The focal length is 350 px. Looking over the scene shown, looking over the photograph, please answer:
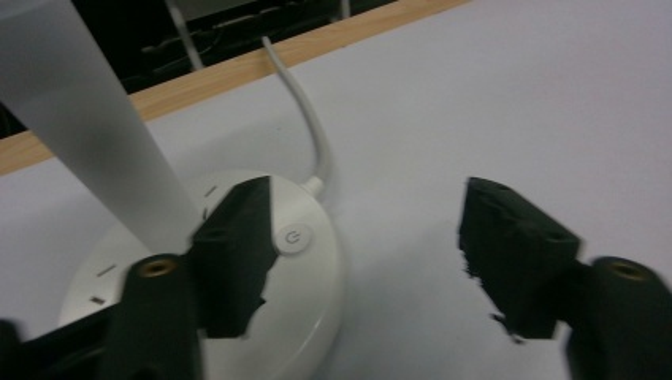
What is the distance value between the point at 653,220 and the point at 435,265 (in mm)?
113

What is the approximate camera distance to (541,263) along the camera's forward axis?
0.068 m

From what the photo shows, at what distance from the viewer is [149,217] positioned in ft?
0.349

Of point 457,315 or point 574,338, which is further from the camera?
point 457,315

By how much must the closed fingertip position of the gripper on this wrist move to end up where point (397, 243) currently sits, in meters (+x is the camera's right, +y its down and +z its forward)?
(0.022, 0.020, 0.065)

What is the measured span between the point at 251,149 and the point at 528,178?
6.94 inches

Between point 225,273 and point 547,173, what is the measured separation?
195 millimetres

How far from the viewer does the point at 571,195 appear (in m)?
0.187

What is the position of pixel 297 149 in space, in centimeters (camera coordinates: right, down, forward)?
(-2.7, -2.8, 23.4)

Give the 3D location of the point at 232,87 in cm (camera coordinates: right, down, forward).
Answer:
(-9.8, -9.6, 32.2)

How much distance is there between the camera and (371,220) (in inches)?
7.43

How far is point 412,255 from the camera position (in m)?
0.172

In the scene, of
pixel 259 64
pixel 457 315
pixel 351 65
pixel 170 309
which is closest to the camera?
pixel 170 309

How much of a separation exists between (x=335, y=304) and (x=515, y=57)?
260 millimetres

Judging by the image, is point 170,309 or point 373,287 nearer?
point 170,309

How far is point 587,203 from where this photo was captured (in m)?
0.183

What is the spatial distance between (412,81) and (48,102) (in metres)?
0.245

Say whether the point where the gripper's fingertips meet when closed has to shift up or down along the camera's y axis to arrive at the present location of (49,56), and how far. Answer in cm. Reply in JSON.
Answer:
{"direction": "up", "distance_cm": 3.5}

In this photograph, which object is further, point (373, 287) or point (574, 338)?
point (373, 287)

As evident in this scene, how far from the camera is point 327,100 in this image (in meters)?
0.270

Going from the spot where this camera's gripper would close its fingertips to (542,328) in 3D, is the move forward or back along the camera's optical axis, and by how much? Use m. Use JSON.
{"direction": "back", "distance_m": 0.039}

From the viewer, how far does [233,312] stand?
0.075 meters

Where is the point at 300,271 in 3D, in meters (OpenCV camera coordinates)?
(-0.015, 0.033, 0.140)

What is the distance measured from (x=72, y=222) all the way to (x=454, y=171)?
23.7 centimetres

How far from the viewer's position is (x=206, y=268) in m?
0.072

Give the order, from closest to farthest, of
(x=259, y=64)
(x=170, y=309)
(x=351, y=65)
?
(x=170, y=309), (x=351, y=65), (x=259, y=64)

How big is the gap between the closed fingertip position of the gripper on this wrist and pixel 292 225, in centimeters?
5.2
